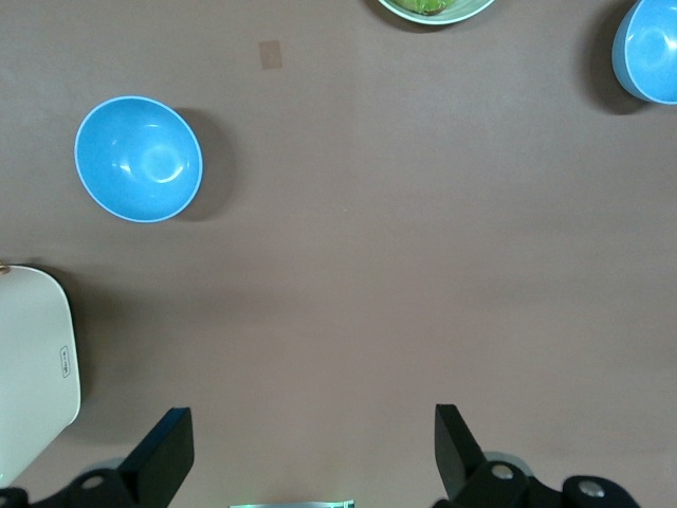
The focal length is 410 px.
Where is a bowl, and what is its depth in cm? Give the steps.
Pixel: (138, 150)
Edge pixels: (96, 201), (180, 117)
Span in the image = sqrt((180 - 96)^2 + (201 - 117)^2) = 119 px
Real span: about 13.2 cm
Distance from the camera = focal length * real span / span in the image = 410 * 13.2 / 119 = 45.5 cm
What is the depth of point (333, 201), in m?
0.52
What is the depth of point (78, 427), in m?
0.58
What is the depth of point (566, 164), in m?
0.53
